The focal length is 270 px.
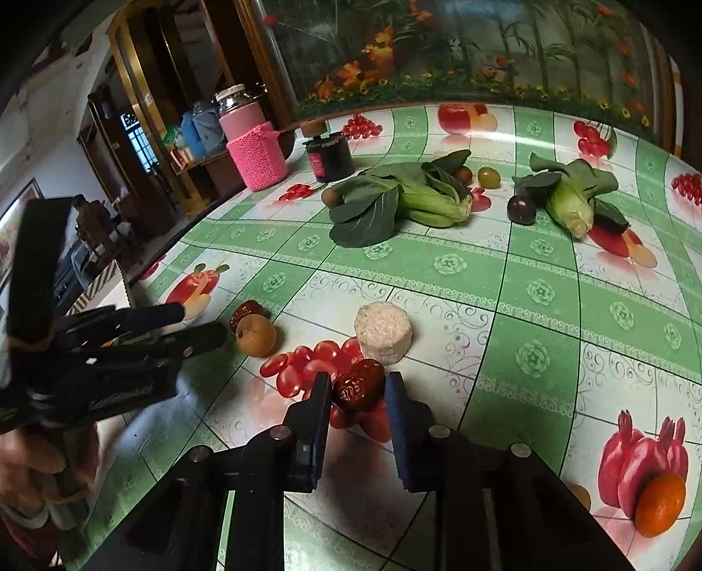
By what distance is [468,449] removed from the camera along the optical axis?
6.8 cm

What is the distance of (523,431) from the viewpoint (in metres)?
0.100

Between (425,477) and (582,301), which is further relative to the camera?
(582,301)

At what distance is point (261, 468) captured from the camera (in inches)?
2.45

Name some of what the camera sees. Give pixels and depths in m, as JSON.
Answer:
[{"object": "red date", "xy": [359, 386], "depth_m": 0.121}, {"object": "fruit-print tablecloth", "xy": [482, 272], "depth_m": 0.169}]

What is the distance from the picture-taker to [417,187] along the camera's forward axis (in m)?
0.208

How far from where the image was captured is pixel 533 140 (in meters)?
0.253

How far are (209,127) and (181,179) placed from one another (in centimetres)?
78.8

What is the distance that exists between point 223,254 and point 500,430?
11.88 inches

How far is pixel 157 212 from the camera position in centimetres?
274.7

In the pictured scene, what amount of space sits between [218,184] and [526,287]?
5.783 ft

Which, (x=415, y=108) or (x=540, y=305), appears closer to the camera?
(x=540, y=305)

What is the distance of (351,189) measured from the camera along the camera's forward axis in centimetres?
25.2

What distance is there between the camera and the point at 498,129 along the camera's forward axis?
276mm

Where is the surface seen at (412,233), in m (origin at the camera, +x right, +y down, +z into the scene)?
(0.049, -0.065, 0.214)

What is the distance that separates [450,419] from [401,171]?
23.1 centimetres

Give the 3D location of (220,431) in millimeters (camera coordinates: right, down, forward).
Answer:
(-81, 72, 139)
